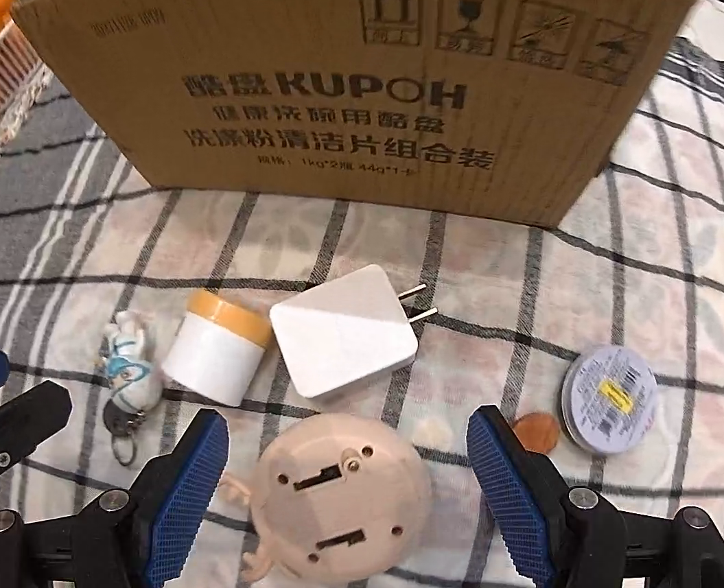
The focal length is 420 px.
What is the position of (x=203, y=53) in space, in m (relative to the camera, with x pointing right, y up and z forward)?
(-0.053, 0.082, 0.119)

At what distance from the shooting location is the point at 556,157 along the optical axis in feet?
0.472

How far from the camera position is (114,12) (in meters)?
0.098

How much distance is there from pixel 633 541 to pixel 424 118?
14.0 cm

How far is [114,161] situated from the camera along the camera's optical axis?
24.5 centimetres

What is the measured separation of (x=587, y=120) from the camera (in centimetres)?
11.9

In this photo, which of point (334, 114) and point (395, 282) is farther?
point (395, 282)

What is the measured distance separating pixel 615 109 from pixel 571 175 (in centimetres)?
4.4

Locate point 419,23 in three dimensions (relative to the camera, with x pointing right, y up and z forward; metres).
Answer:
(0.017, 0.075, 0.099)

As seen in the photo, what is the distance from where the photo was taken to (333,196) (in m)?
0.211

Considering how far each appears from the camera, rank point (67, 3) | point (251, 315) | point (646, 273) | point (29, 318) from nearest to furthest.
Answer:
point (67, 3) → point (251, 315) → point (646, 273) → point (29, 318)

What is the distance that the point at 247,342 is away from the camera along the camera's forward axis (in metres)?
0.168

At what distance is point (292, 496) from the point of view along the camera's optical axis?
142 millimetres

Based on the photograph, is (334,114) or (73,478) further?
(73,478)

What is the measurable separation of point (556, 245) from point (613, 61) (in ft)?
0.395

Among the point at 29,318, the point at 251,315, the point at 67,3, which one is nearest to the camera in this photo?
the point at 67,3

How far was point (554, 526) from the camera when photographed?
67mm

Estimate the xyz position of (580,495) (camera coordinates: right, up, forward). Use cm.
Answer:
(4.6, -4.2, 7.3)

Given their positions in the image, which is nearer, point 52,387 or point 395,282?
point 52,387

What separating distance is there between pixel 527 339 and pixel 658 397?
82mm

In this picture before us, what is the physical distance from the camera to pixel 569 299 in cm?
19.3

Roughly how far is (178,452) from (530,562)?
0.083 m

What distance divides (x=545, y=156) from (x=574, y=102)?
0.033 m
